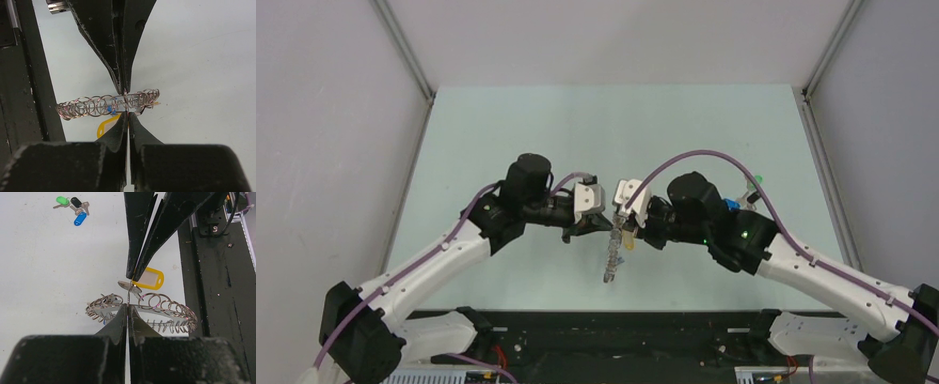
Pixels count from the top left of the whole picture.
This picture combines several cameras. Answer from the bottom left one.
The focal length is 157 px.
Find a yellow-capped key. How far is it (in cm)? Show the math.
Pixel: (150, 279)
Endpoints: (146, 288), (152, 268)
Apparent size = sqrt((152 - 146)**2 + (288 - 268)**2) = 21 px
Physical size ~ 2.3 cm
Distance = focal length * physical size / apparent size = 157 * 2.3 / 21 = 17.2 cm
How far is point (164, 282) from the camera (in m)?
0.37
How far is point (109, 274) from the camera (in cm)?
38.7
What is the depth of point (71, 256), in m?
0.42
